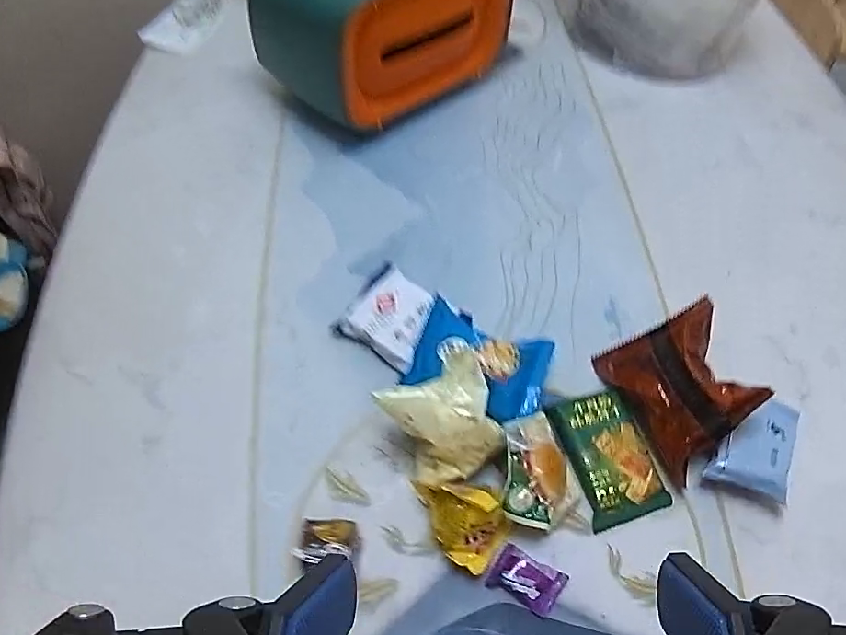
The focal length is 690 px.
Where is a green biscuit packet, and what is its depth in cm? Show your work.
Position in the image: (614, 464)
Edges: (586, 396), (634, 518)
Size in the image = √((634 - 586)² + (518 - 396)²) = 131 px
Physical size ≈ 8.2 cm
Depth = focal length × physical size / size in the image = 690 × 8.2 / 131 = 43.2 cm
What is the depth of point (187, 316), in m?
0.450
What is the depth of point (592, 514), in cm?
40.9
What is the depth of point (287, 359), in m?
0.442
